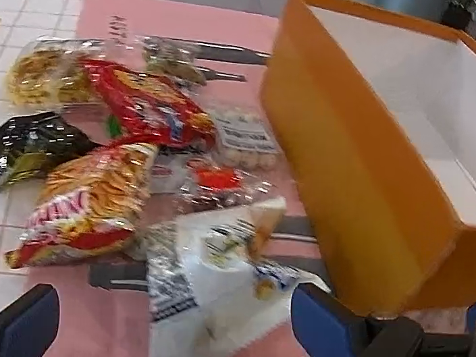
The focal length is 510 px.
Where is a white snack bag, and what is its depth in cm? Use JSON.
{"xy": [219, 295], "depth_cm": 23.9}
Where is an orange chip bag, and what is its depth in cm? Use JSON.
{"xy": [91, 201], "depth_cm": 27.6}
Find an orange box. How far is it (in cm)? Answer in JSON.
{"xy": [421, 98], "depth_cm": 51.8}
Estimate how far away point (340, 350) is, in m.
0.104
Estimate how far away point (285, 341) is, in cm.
28.8
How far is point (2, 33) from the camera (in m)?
0.518
